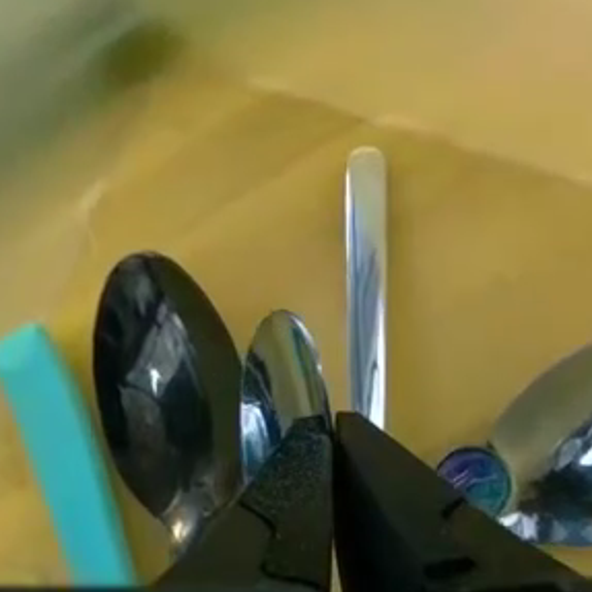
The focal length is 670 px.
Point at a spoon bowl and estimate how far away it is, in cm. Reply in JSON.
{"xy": [287, 370], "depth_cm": 13.1}
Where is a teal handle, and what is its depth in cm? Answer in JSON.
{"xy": [60, 454], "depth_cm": 16.8}
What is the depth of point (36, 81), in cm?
15.9
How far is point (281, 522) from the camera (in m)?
0.069
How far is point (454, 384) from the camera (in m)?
0.153
